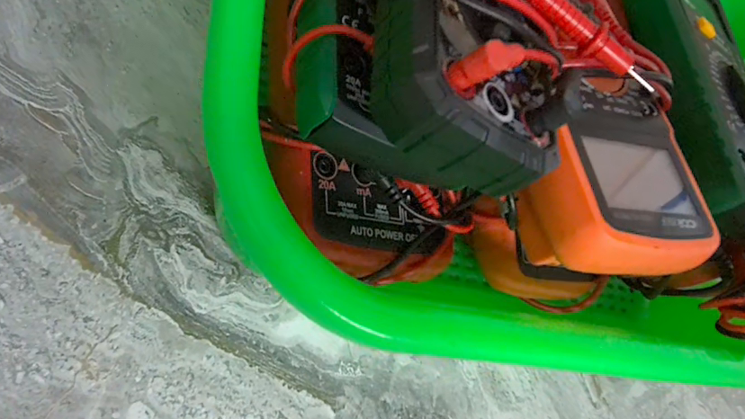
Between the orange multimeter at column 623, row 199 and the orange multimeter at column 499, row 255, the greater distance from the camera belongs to the orange multimeter at column 499, row 255.
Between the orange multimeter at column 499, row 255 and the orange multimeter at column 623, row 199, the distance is 7.2 centimetres.
